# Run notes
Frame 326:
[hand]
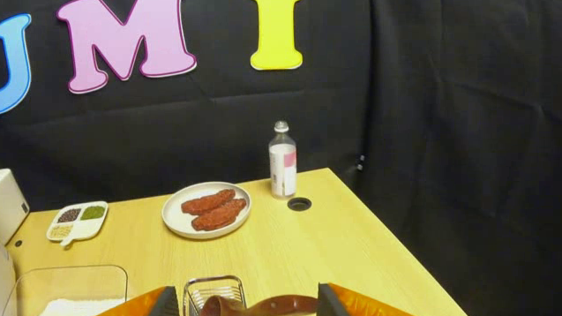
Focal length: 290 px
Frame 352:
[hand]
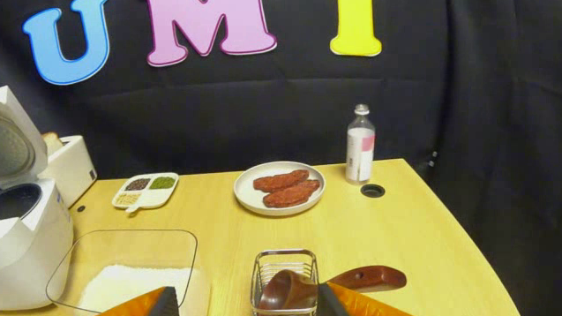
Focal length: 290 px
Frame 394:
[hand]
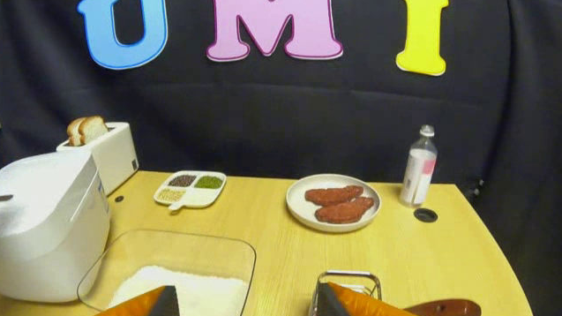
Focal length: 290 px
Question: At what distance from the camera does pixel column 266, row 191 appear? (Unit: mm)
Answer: About 662 millimeters.

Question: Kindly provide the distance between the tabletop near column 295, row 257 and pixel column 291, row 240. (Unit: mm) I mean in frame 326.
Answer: About 49 millimeters.

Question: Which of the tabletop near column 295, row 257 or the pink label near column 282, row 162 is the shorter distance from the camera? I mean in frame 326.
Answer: The tabletop.

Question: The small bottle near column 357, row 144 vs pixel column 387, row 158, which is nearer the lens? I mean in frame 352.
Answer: The small bottle near column 357, row 144.

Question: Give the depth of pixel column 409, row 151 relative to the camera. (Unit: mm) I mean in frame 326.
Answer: About 839 millimeters.

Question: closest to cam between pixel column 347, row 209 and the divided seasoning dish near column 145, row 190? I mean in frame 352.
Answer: Pixel column 347, row 209.

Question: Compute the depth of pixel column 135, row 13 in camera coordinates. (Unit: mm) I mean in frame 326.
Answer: About 571 millimeters.

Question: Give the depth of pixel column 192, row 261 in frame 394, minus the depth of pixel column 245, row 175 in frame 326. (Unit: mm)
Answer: -495 millimeters.

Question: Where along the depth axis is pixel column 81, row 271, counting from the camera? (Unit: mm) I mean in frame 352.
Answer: About 326 millimeters.

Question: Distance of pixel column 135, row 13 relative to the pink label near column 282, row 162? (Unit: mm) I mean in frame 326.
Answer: About 570 millimeters.

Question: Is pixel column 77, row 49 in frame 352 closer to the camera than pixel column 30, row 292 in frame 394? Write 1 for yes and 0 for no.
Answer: 0

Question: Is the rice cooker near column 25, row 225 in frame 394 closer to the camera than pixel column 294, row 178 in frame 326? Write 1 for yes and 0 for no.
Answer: 1

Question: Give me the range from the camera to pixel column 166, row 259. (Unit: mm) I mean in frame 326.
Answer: About 457 millimeters.

